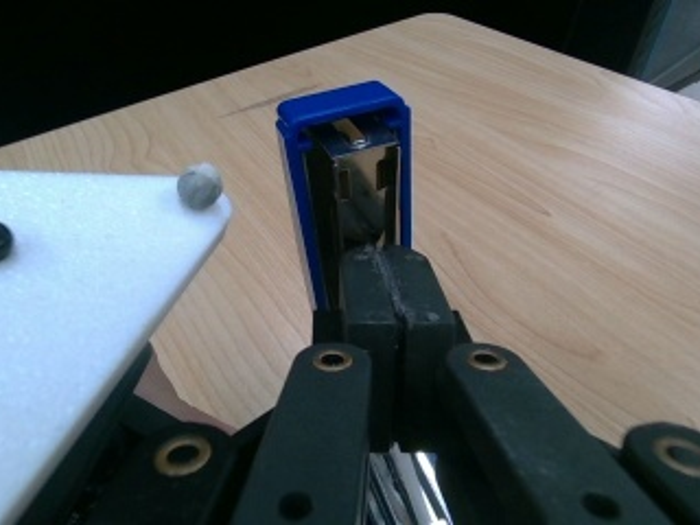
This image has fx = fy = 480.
Q1. What's the range from the camera to the spot at (73, 307)?
A1. 0.036m.

Q2. Looking at this photo, what's the depth of the spot at (16, 261)?
A2. 0.037m.

Q3. How far from the camera would you say the spot at (545, 475) is?
A3. 0.062m.

Q4. Report the depth value at the spot at (232, 281).
A4. 0.245m.

Q5. Please tell me the depth of the spot at (620, 379) as seen from the camera.
A5. 0.194m.

Q6. So how far away from us is the spot at (421, 71) in this picture?
A6. 0.412m.

Q7. I'm checking: the spot at (615, 418) further than 0.4m from the camera? (yes/no)
A7. No.

Q8. what is distance between the spot at (16, 261) and the spot at (73, 307)
A8. 0.006m.

